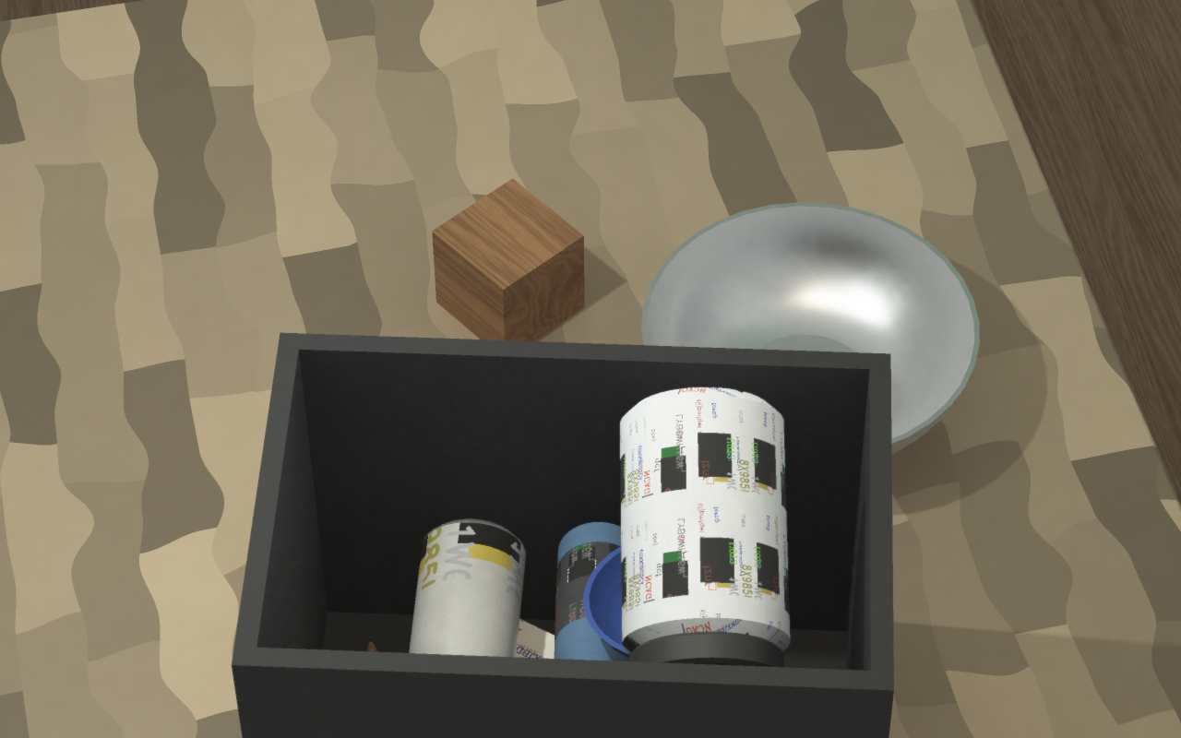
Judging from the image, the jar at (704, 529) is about 0.13 m long.
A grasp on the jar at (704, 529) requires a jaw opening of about 0.08 m.
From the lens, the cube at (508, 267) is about 1.89 m away.
